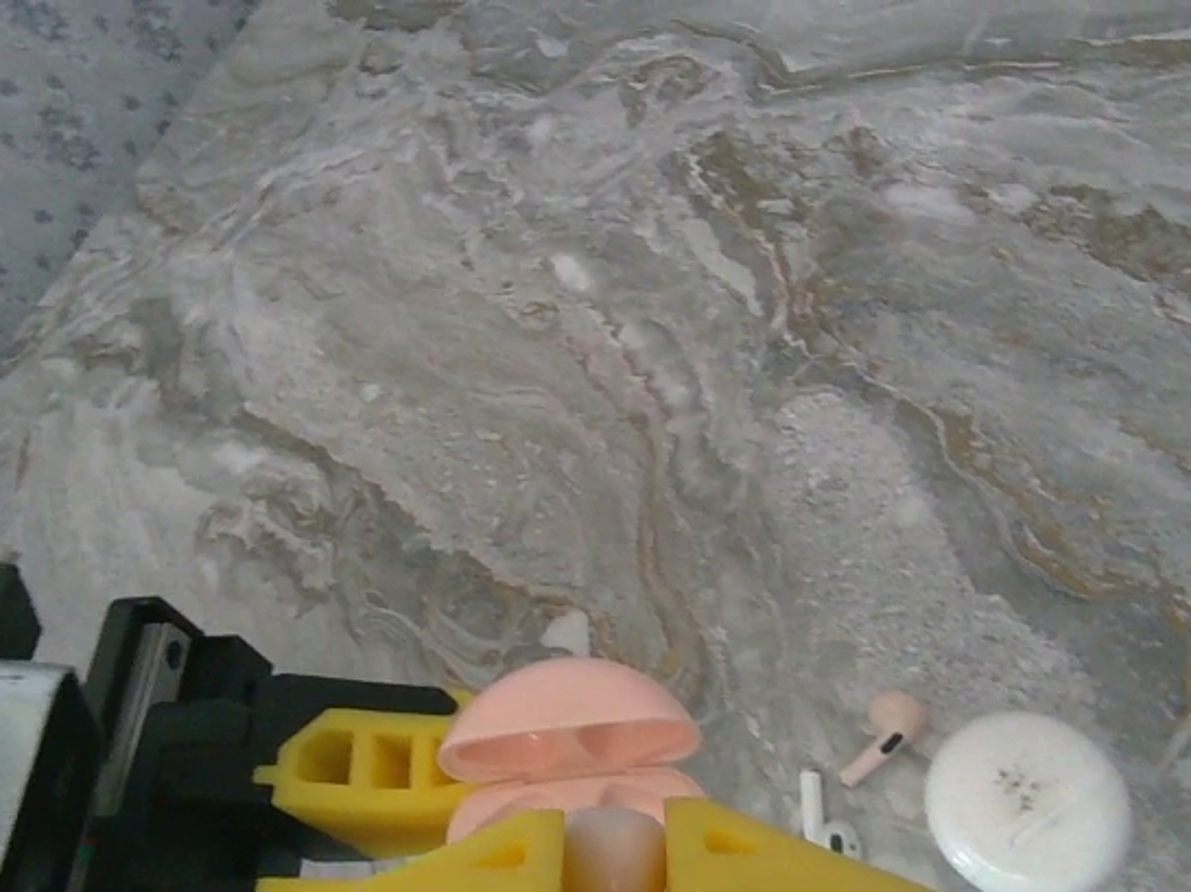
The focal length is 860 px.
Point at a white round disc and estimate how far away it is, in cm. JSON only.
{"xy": [1028, 810], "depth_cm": 21.6}
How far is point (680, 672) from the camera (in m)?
0.292
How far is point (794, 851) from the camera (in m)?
0.078
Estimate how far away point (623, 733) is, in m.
0.153
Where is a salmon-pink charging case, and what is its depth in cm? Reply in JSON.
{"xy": [567, 733], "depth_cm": 15.2}
